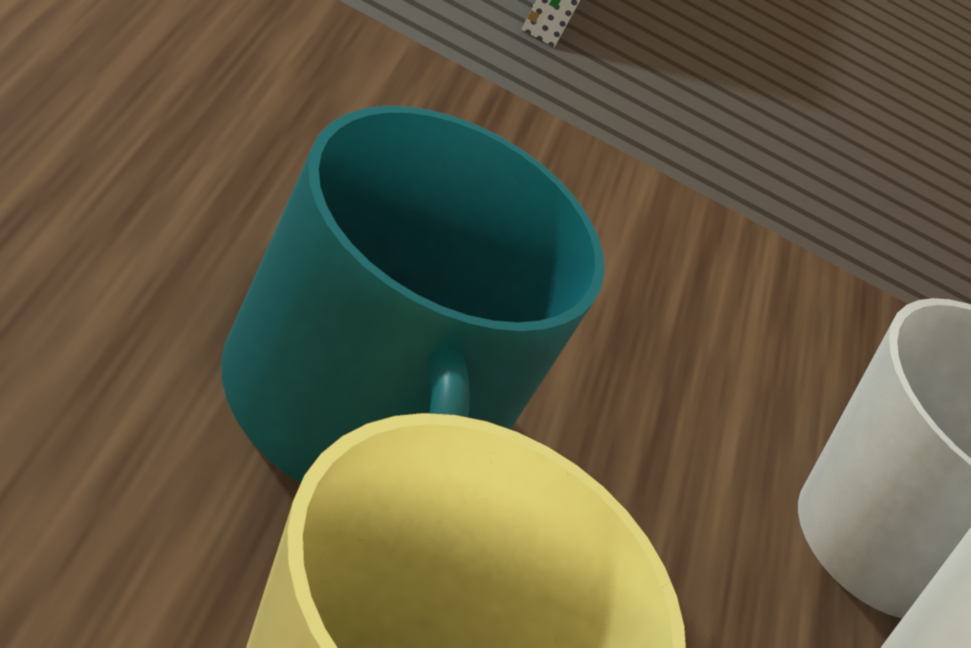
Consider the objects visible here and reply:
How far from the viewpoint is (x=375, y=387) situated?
40.9 cm

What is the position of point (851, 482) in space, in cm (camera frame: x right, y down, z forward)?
(11.8, 5.1, 48.8)

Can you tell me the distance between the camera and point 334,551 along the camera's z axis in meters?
0.337

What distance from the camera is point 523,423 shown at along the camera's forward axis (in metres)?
0.495

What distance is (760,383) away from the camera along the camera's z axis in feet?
1.852

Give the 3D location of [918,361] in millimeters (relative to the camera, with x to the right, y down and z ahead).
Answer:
(148, 13, 519)

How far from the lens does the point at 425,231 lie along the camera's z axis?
18.95 inches

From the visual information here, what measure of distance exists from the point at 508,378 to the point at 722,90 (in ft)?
7.081

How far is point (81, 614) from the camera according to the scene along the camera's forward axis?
37.8 cm

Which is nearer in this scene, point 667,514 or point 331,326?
point 331,326

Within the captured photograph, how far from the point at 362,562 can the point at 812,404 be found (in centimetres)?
27.0

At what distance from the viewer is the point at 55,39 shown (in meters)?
0.533

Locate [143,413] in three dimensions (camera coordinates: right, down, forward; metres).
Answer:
(-0.097, 0.026, 0.431)

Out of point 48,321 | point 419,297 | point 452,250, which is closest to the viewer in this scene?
point 419,297

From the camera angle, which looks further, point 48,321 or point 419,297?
point 48,321

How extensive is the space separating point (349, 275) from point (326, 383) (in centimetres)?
3.6

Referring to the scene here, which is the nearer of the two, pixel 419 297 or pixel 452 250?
pixel 419 297

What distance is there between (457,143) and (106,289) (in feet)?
0.377

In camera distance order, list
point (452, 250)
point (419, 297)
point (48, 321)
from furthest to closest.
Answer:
point (452, 250) > point (48, 321) > point (419, 297)

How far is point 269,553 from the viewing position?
41.5 centimetres

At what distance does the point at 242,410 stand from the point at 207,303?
0.157 ft

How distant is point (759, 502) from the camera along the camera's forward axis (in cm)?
51.7

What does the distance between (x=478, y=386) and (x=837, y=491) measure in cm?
14.9
